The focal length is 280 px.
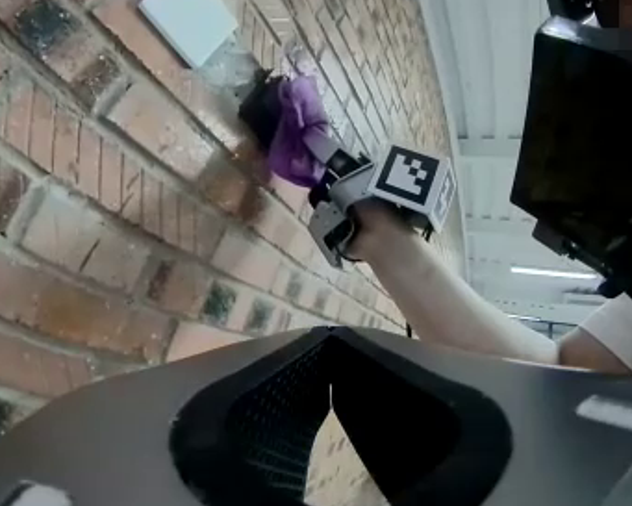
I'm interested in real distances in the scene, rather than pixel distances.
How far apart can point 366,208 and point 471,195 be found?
2.17m

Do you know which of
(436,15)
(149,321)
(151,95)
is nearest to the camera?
(151,95)

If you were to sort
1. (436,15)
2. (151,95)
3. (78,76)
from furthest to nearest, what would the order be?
(436,15), (151,95), (78,76)

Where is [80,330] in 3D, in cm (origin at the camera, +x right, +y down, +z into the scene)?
(-20.5, 8.1, 21.3)

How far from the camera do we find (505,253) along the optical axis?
8.471 feet

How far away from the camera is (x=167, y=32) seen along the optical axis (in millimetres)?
193

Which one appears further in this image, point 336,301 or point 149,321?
point 336,301

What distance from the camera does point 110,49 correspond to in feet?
0.54

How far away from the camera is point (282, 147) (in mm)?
341

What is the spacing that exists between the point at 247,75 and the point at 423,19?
1.15 meters

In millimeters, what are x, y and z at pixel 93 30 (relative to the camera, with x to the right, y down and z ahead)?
(-191, -170, 146)

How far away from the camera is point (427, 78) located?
1.02 metres

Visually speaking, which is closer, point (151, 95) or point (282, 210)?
point (151, 95)

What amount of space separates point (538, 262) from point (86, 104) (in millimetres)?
3432

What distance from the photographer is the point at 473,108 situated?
50.42 inches

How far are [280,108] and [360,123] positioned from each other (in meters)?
0.29

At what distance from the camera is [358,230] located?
0.995ft

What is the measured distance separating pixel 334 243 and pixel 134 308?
0.21 m

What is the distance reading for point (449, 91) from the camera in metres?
1.24

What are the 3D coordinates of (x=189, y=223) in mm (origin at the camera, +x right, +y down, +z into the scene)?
(-135, -27, 286)

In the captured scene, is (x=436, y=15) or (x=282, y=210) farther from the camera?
(x=436, y=15)

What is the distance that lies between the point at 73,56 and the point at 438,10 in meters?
1.34

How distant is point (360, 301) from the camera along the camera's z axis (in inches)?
29.78
